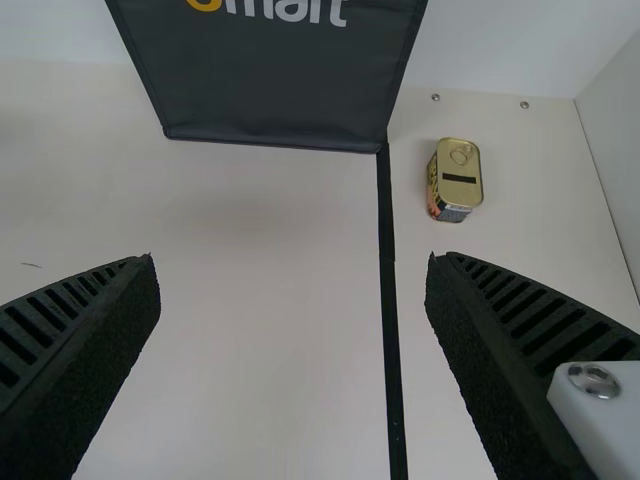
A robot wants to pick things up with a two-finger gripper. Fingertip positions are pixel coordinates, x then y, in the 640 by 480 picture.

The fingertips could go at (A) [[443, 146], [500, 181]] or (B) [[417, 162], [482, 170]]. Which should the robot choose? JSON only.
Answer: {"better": "B", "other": "slips"}

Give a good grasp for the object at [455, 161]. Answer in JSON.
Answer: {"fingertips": [[419, 177], [479, 214]]}

